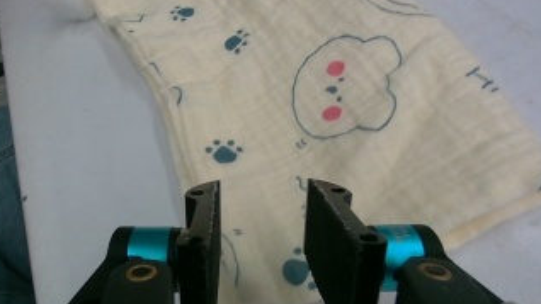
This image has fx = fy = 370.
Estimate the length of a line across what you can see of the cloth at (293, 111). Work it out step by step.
Real span ≈ 13.5 cm
Endpoints: (174, 161), (458, 44)
Span in pixels = √((458 - 174)² + (161 - 44)²) = 307 px
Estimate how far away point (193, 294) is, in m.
0.074
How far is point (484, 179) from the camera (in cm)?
13.3
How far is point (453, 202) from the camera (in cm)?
13.8
